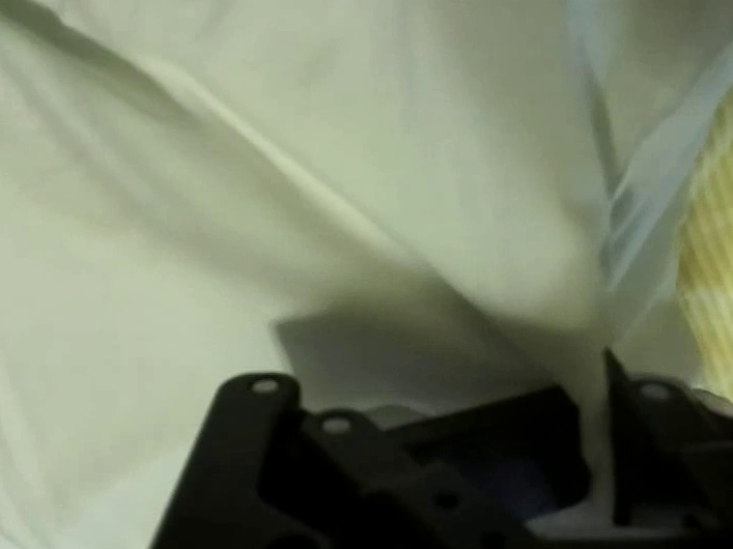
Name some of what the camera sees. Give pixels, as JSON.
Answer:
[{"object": "pillow", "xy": [23, 204]}]

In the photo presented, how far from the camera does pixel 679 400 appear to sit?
124 mm

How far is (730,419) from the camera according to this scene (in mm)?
123

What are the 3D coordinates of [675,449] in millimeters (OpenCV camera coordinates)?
(44, 25, 104)

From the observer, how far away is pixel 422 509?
0.289 ft

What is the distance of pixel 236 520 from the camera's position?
95 mm

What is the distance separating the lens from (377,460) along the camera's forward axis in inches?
4.21

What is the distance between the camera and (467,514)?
0.087m

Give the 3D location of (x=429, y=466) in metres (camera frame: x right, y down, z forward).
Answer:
(0.008, 0.025, 0.099)

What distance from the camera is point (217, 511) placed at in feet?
0.318

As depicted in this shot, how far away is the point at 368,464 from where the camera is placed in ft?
0.348
